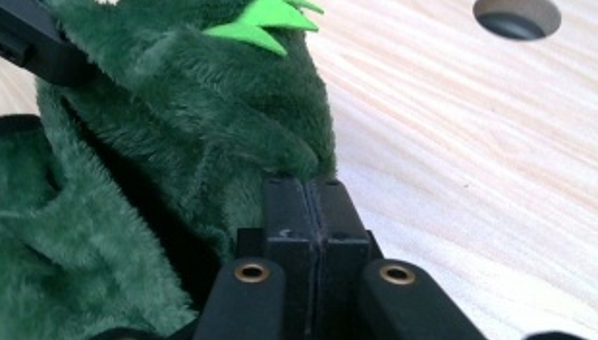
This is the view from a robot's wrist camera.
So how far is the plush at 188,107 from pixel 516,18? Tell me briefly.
Just about 25.6 centimeters.
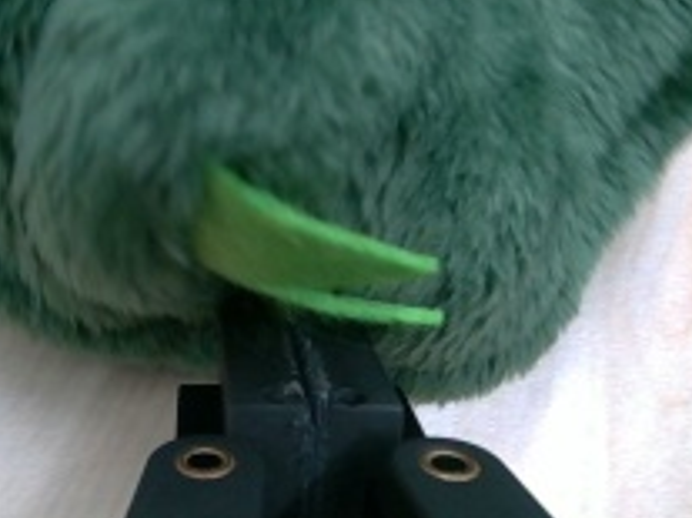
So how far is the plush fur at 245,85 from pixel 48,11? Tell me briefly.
Just about 2.6 centimeters.
